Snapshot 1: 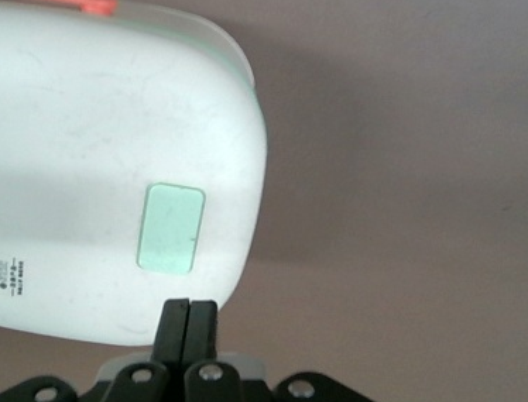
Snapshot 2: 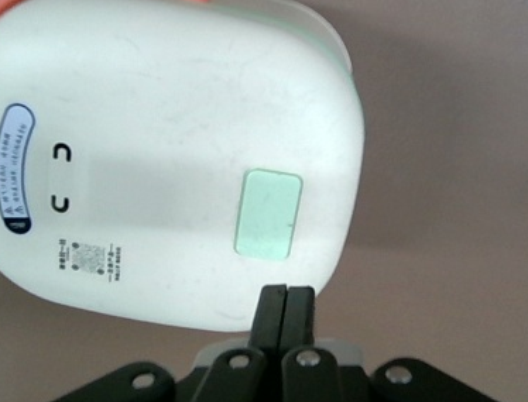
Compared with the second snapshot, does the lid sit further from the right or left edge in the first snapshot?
right
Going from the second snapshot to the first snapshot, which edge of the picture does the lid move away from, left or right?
right
